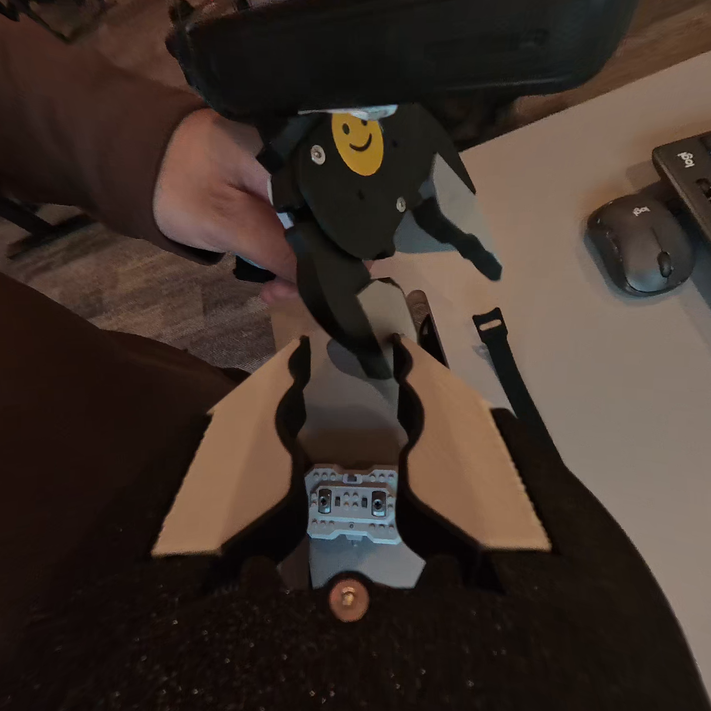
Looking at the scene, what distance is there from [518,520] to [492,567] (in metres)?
0.01

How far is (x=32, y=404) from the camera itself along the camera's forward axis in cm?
17.2

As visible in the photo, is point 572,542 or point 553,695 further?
point 572,542

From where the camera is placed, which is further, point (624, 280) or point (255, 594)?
point (624, 280)

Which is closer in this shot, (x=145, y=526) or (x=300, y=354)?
(x=145, y=526)

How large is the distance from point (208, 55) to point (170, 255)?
1.71 meters

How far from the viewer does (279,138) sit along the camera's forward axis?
116 mm

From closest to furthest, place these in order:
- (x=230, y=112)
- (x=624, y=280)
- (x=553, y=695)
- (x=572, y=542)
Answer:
(x=553, y=695)
(x=572, y=542)
(x=230, y=112)
(x=624, y=280)

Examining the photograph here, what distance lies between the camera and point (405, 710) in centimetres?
3.9

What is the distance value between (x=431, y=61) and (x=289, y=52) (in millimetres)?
38

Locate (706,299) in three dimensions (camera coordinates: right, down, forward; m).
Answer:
(0.300, -0.046, 0.307)

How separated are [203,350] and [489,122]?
53.94 inches

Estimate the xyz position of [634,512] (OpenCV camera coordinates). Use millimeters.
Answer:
(219, 125, 272)

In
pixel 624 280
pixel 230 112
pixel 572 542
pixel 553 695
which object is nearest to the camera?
pixel 553 695

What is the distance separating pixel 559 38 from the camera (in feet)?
0.23

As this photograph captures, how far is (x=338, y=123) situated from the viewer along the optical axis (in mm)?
127

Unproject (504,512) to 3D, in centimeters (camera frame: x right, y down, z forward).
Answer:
(2.9, 3.1, 6.8)

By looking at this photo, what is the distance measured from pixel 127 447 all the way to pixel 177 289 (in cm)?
147.3

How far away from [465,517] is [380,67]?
4.07 inches

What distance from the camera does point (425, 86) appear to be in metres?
0.09

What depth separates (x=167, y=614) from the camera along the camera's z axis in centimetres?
5.1

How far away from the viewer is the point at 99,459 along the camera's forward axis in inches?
7.34

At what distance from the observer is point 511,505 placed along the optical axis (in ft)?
0.23
